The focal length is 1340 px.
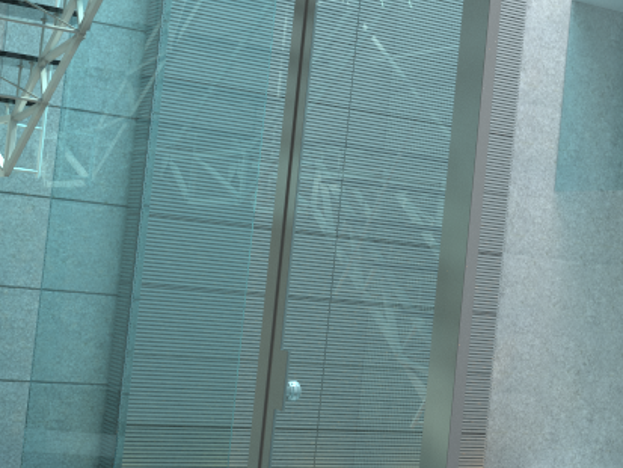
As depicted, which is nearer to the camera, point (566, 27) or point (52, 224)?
point (52, 224)

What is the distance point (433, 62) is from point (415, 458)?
813 millimetres

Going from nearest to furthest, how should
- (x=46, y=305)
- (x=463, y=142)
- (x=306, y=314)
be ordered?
(x=463, y=142), (x=306, y=314), (x=46, y=305)

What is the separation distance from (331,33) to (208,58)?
2.42ft

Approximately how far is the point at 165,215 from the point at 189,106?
0.33 m

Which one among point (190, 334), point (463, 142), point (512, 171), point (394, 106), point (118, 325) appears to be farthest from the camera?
point (512, 171)

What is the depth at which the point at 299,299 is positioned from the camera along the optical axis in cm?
320

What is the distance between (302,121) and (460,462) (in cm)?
391

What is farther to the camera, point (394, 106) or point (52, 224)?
point (52, 224)

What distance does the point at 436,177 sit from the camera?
8.92ft

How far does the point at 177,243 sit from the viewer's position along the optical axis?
12.8 ft

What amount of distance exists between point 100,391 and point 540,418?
140 inches

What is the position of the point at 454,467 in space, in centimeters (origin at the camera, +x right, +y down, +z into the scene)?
(28, 45, 258)

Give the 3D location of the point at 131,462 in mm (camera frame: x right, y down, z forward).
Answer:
(-529, 678, 4043)

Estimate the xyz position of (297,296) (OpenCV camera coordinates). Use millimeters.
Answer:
(-31, 149, 3205)

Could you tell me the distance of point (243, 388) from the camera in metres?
3.42

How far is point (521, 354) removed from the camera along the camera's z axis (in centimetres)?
723

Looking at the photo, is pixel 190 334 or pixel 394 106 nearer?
pixel 394 106

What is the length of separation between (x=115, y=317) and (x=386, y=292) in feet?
5.41

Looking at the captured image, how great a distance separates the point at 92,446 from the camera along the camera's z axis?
14.3 feet

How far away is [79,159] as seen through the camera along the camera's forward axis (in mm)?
4787

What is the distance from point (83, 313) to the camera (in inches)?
180

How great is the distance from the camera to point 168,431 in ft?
12.6
